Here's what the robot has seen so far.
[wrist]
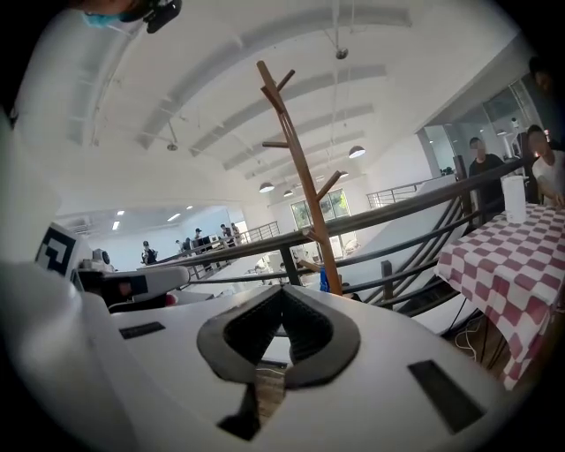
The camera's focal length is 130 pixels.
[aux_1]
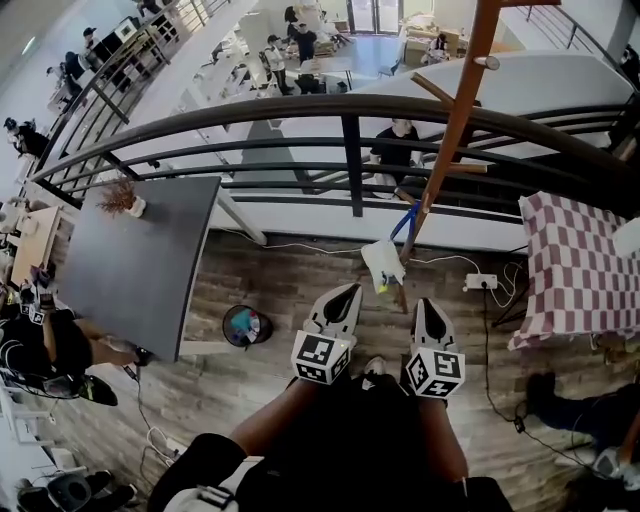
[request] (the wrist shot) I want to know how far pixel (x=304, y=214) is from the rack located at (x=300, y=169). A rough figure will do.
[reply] 5.9 metres
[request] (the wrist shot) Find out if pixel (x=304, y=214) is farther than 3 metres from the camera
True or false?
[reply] True
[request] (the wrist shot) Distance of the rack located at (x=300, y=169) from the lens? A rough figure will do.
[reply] 0.3 metres
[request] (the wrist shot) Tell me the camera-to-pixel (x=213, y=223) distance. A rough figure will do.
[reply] 4.9 metres
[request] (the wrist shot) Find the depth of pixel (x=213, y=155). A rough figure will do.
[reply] 3.7 metres
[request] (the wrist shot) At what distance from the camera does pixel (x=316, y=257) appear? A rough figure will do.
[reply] 6.9 metres
